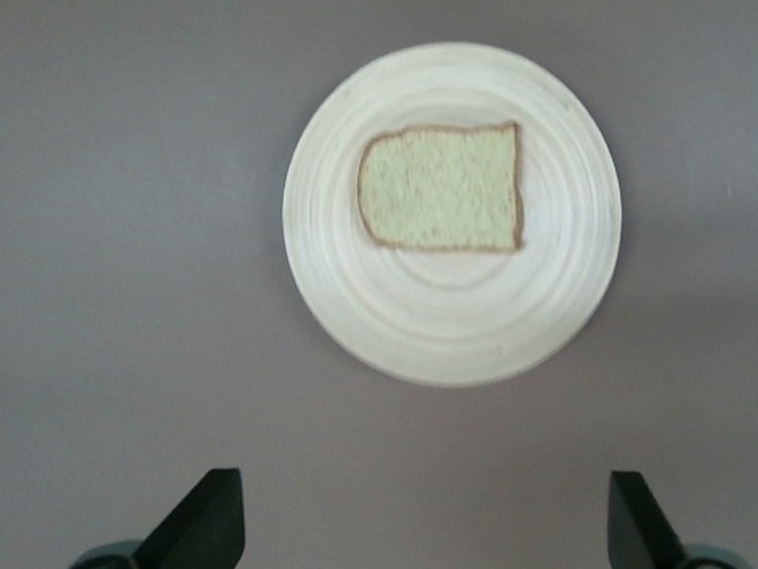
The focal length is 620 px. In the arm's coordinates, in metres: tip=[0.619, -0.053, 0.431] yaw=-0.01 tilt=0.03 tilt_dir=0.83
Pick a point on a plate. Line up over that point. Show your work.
Plate: pixel (444, 322)
Spot straight below the gripper: (446, 309)
Offset right in the picture ~ -0.002 m
Offset up in the picture ~ -0.013 m
Picture right, in the arm's axes = (cos(yaw), sin(yaw)) = (cos(-0.01), sin(-0.01)) = (1.000, -0.010)
Picture up, in the arm's axes = (-sin(yaw), cos(yaw)) = (0.010, 1.000)
Move = offset right * picture right + offset up * picture up = -0.002 * (1.000, -0.010) + (-0.013) * (0.010, 1.000) = (-0.002, -0.013) m
Goal = tip + move = (0.619, -0.053) + (-0.002, -0.013) = (0.617, -0.066) m
Distance to move = sqrt((-0.002)**2 + (-0.013)**2) = 0.013 m
Lined up already (within 0.02 m)? 0.013 < 0.02, so yes
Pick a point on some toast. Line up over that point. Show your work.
Toast: pixel (441, 185)
Spot straight below the gripper: (446, 309)
Offset right in the picture ~ -0.002 m
Offset up in the picture ~ 0.115 m
Picture right, in the arm's axes = (cos(yaw), sin(yaw)) = (cos(-0.01), sin(-0.01)) = (1.000, -0.010)
Picture up, in the arm's axes = (-sin(yaw), cos(yaw)) = (0.010, 1.000)
Move = offset right * picture right + offset up * picture up = -0.002 * (1.000, -0.010) + 0.115 * (0.010, 1.000) = (-0.001, 0.115) m
Goal = tip + move = (0.619, -0.053) + (-0.001, 0.115) = (0.618, 0.062) m
Distance to move = sqrt((-0.001)**2 + 0.115**2) = 0.115 m
Lined up already (within 0.02 m)? 0.115 >= 0.02, so no
